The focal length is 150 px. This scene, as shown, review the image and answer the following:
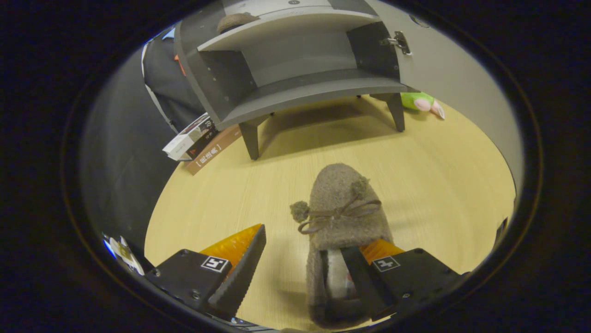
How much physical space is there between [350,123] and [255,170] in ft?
0.912

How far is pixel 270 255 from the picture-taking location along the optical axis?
163 millimetres

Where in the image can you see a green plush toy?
(422, 101)

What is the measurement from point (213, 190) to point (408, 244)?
38.8 cm

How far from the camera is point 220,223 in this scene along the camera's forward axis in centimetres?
22.1

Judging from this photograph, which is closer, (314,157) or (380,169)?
(380,169)

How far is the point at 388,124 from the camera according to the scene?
1.065ft

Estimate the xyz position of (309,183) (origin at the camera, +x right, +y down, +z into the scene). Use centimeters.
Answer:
(1.6, 2.9, 25.1)

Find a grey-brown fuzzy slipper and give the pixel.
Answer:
(344, 203)

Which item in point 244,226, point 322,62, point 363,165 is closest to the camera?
point 244,226

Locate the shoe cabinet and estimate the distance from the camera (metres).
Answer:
(314, 88), 0.251 metres

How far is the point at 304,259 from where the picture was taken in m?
0.150

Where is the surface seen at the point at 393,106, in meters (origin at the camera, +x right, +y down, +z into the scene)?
(0.206, -0.158, 0.252)

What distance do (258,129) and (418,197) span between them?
1.598ft

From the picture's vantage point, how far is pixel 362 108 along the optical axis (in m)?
0.414

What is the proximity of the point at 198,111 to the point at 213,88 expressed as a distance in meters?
0.578

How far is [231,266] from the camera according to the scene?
0.219 ft

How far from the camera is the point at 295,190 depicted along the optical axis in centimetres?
24.6

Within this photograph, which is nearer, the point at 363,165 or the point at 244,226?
the point at 244,226

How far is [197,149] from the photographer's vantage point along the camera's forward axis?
0.386m
